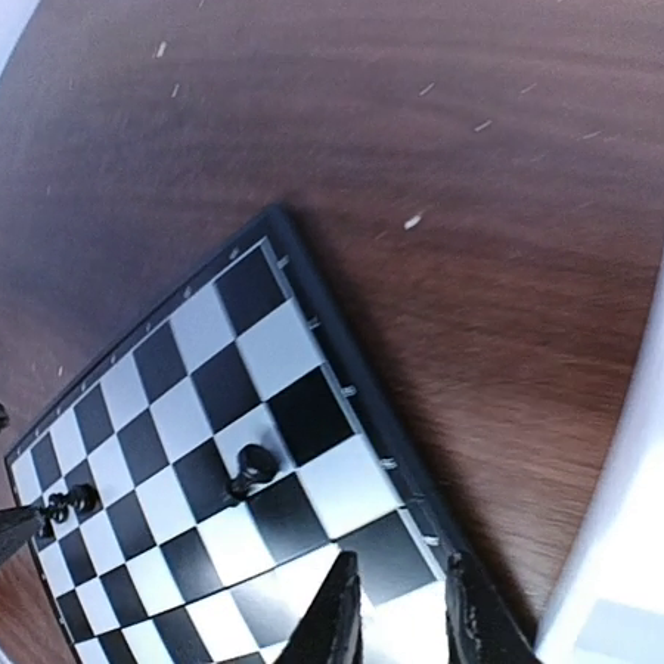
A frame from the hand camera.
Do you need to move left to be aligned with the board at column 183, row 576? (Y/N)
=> Y
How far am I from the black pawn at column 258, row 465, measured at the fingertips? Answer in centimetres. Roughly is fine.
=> about 11 centimetres
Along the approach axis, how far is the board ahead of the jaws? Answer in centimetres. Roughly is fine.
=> about 7 centimetres
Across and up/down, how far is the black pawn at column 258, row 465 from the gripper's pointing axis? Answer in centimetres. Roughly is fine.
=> left: 6 centimetres and down: 5 centimetres
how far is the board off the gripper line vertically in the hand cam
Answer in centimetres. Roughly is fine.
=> down: 11 centimetres
